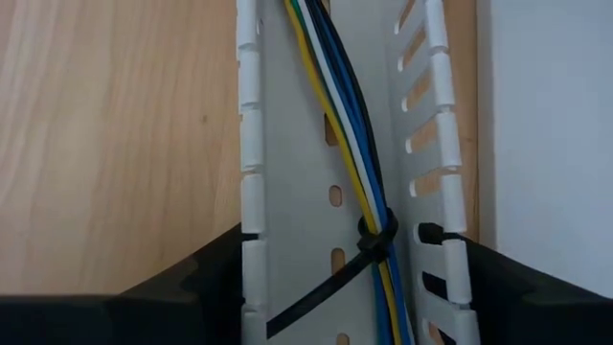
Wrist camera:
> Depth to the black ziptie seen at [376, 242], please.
99 mm
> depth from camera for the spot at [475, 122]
115 mm
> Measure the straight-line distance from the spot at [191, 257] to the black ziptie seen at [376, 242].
56 mm
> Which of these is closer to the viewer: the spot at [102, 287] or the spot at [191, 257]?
the spot at [191, 257]
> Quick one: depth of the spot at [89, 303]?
34 mm
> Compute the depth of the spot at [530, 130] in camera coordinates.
117 mm
